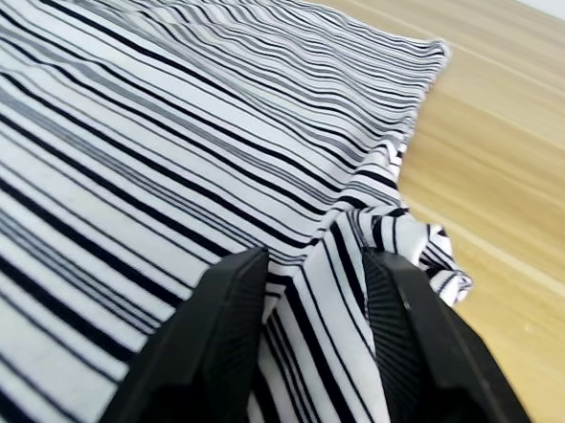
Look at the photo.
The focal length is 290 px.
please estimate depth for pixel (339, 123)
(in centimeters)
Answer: Looks like 17.6 centimeters.
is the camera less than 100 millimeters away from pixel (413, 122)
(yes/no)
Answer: no
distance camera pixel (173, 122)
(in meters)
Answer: Around 0.148 meters.
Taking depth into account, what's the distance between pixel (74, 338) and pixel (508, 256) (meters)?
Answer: Around 0.184 meters, point to point.
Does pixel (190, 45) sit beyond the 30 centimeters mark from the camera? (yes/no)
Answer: no
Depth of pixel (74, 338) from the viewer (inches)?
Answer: It's roughly 3.5 inches from the lens.
